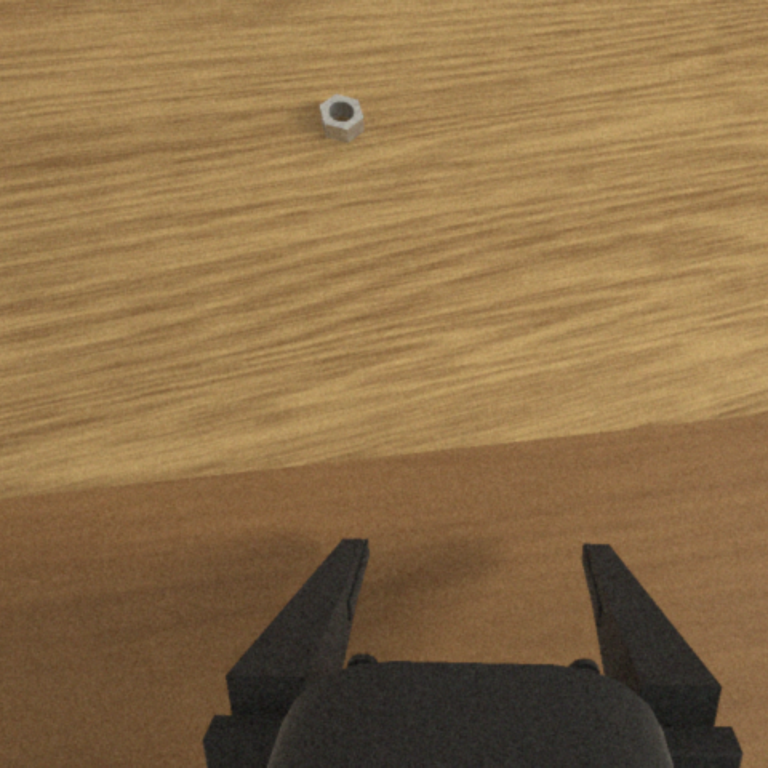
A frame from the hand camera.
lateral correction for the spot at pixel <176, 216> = left by 3.7 inches
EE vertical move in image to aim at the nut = up
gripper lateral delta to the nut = left by 1.8 inches
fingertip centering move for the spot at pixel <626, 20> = right by 2.3 inches, up by 5.6 inches
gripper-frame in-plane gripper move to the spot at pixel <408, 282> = left by 0.9 inches, up by 2.2 inches
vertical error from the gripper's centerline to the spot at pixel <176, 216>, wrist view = up by 3.0 inches
